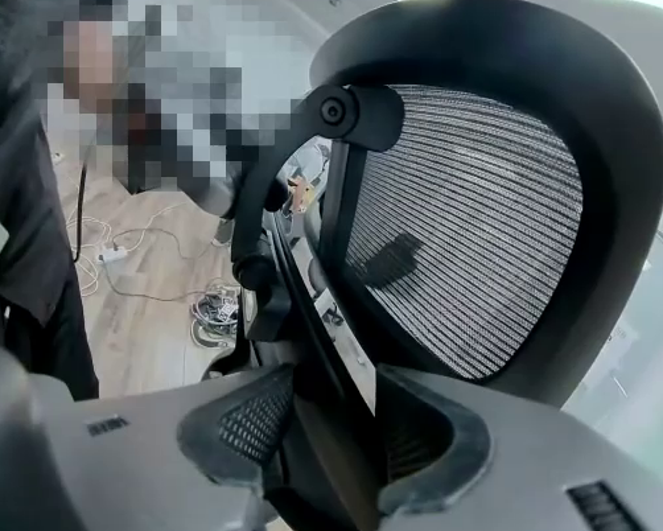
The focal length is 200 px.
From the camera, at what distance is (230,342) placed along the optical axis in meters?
1.050

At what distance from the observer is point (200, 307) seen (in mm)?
1075

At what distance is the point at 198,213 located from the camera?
1809mm

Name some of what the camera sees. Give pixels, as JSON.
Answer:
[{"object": "black bar", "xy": [311, 334]}]

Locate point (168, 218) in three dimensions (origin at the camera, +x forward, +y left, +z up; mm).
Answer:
(1505, 1469, 433)

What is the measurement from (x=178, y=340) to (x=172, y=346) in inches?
2.06

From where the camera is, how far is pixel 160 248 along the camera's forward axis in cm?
123.9

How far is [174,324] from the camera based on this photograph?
0.936 m

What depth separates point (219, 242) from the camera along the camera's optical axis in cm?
166.5

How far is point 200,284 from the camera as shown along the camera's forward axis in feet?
4.071

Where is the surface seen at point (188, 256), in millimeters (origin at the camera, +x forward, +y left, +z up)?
(1355, 1101, 74)

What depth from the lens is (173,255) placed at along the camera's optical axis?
1.278 metres
